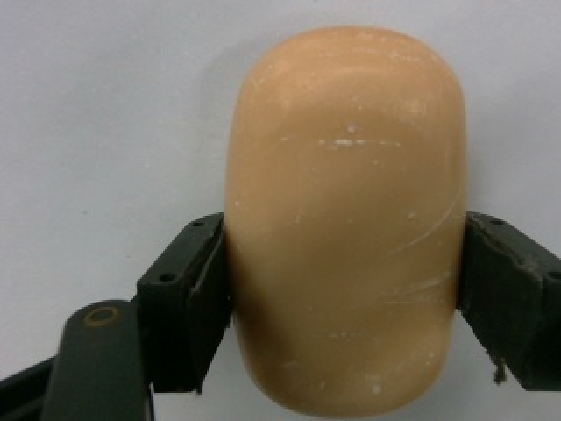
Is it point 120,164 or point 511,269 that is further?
point 120,164

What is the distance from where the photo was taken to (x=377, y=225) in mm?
76

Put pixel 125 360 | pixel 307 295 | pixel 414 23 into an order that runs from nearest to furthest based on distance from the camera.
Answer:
pixel 125 360
pixel 307 295
pixel 414 23

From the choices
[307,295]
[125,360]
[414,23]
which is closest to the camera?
[125,360]

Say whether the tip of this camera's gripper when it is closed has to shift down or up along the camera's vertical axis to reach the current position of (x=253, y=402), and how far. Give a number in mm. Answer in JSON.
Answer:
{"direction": "down", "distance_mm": 59}

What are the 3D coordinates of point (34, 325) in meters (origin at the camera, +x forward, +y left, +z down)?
(0.138, 0.085, 0.040)

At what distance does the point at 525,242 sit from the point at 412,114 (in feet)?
0.121

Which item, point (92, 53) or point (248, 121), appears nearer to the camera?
point (248, 121)

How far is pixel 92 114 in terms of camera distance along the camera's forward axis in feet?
0.409

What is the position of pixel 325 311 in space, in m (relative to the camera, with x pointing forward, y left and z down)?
(0.081, -0.010, 0.022)

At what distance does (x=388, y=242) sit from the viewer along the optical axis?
0.254 feet

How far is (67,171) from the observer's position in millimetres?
128

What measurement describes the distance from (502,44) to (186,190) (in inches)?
4.32

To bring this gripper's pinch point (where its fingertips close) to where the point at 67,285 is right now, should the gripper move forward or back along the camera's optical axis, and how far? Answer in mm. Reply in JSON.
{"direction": "forward", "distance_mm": 23}

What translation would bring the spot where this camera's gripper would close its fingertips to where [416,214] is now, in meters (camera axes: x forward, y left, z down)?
(-0.035, -0.009, -0.007)

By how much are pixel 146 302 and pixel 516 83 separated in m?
0.121

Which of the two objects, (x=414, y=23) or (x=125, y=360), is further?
(x=414, y=23)

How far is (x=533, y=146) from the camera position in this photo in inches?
4.58

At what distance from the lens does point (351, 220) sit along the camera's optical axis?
76mm

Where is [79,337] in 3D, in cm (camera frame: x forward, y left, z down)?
(6.5, 3.2, 2.1)

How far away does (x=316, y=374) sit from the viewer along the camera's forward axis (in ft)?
0.274

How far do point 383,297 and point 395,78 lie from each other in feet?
0.149

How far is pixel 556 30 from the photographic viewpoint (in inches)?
4.33

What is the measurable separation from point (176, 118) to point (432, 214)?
0.084 metres

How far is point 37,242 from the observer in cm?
13.3

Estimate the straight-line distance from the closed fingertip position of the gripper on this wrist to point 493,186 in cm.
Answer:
5.4

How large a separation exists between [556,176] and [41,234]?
171mm
